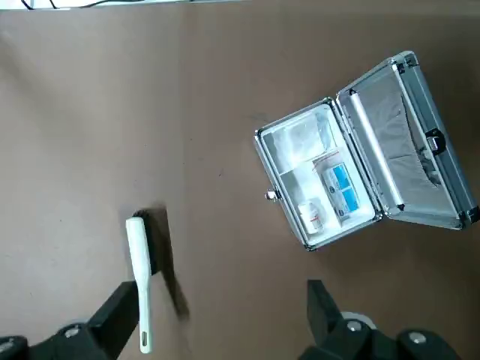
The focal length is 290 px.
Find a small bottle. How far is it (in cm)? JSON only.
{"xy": [309, 211], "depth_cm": 55.3}
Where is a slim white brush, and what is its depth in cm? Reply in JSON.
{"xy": [133, 224], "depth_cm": 60.5}
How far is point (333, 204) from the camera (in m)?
0.56
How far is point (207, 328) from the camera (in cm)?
67.1
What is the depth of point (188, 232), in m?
0.66
